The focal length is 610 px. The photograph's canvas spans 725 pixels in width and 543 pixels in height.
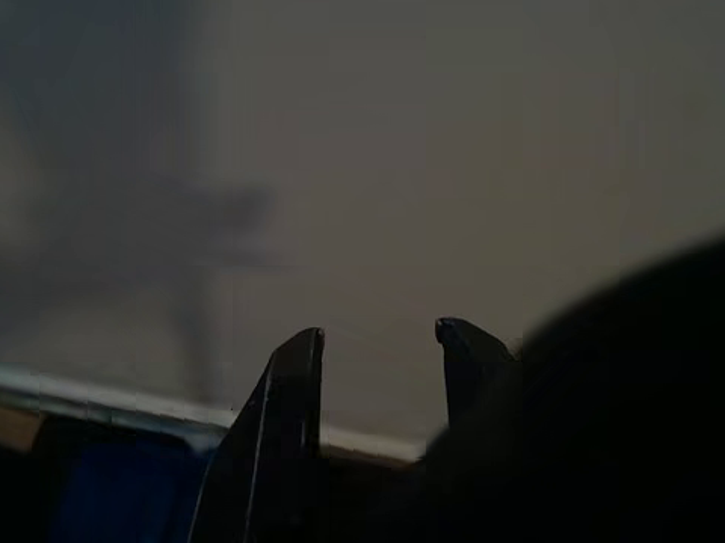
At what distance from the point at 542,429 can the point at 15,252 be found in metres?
0.35

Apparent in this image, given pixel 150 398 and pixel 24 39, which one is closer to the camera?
pixel 24 39

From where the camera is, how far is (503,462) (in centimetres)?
7.5

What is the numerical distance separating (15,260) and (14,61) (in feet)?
0.59

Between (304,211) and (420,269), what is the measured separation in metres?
0.07

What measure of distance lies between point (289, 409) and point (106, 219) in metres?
0.24

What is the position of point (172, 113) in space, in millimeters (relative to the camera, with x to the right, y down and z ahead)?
(-71, -59, 225)

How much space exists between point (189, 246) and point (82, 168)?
70 mm

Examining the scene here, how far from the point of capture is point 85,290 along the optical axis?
380 mm

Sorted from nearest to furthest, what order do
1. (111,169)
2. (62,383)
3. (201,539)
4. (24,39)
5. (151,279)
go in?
(201,539)
(24,39)
(111,169)
(151,279)
(62,383)

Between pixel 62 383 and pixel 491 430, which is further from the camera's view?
pixel 62 383

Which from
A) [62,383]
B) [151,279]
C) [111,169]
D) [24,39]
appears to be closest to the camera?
[24,39]

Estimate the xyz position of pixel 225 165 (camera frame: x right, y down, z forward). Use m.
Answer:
(-0.056, -0.044, 0.250)

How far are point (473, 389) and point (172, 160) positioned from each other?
198mm

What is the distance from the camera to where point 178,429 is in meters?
0.62

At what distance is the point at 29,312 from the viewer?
1.392 ft

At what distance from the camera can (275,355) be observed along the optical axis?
0.386ft

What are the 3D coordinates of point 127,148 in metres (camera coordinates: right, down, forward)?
(-0.097, -0.051, 0.247)

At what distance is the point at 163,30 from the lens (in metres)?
0.19

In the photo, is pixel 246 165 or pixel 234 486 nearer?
pixel 234 486

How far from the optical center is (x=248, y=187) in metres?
0.26

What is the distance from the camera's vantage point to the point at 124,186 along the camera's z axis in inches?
10.74

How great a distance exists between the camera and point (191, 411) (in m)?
0.60
